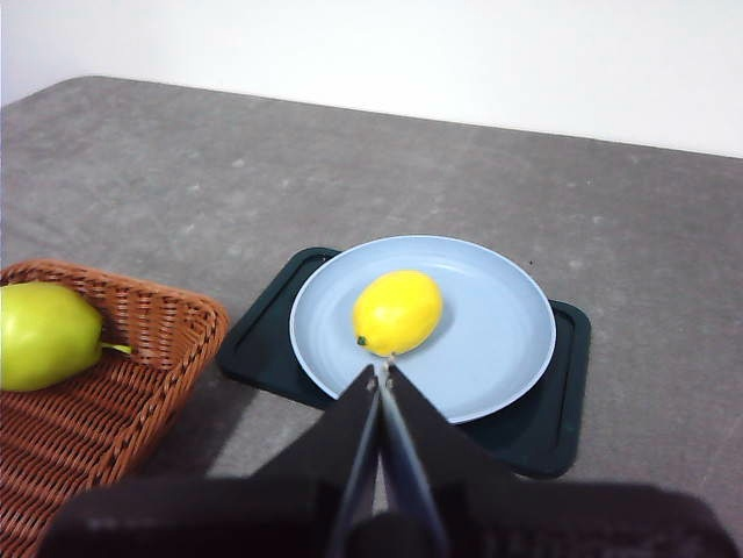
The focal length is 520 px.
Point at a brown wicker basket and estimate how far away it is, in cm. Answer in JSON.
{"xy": [141, 362], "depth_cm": 38.8}
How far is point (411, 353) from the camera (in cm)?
39.2
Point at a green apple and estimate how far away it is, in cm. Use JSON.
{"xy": [47, 335], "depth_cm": 33.3}
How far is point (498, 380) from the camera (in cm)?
36.8
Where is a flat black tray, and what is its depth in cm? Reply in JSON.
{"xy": [557, 420], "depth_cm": 35.1}
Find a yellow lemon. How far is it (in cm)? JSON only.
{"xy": [397, 312], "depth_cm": 36.2}
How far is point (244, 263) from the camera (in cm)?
49.3
